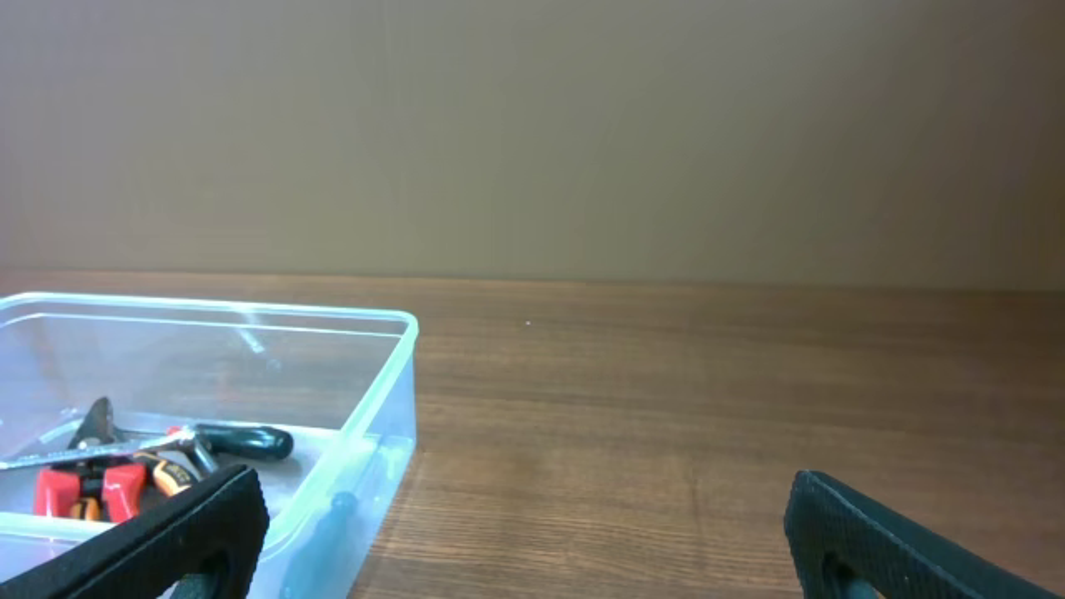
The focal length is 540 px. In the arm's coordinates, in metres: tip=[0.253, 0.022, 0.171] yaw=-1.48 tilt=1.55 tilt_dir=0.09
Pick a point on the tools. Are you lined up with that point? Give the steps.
Tools: at (118, 483)
Spot straight below the gripper: below the image
Error right in the image ≈ -0.238 m
Error up in the image ≈ 0.159 m
Image right, in the arm's axes = (cos(yaw), sin(yaw)) = (cos(-1.48), sin(-1.48)) = (0.091, -0.996)
Image up, in the arm's axes = (-sin(yaw), cos(yaw)) = (0.996, 0.091)
Move = error right × image right + error up × image up = -0.238 × (0.091, -0.996) + 0.159 × (0.996, 0.091) = (0.137, 0.252) m
Goal = tip + move = (0.253, 0.022) + (0.137, 0.252) = (0.390, 0.274) m
Length of the move = √(0.137² + 0.252²) = 0.287 m
Lined up (within 0.02 m)? 0.287 ≥ 0.02, so no
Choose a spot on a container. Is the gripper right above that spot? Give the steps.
Container: at (375, 425)
Spot straight below the gripper: below the image
Error right in the image ≈ -0.078 m
Error up in the image ≈ 0.147 m
Image right, in the arm's axes = (cos(yaw), sin(yaw)) = (cos(-1.48), sin(-1.48)) = (0.091, -0.996)
Image up, in the arm's axes = (-sin(yaw), cos(yaw)) = (0.996, 0.091)
Move = error right × image right + error up × image up = -0.078 × (0.091, -0.996) + 0.147 × (0.996, 0.091) = (0.139, 0.091) m
Goal = tip + move = (0.253, 0.022) + (0.139, 0.091) = (0.392, 0.113) m
Length of the move = √(0.139² + 0.091²) = 0.166 m
Lined up (within 0.02 m)? 0.166 ≥ 0.02, so no
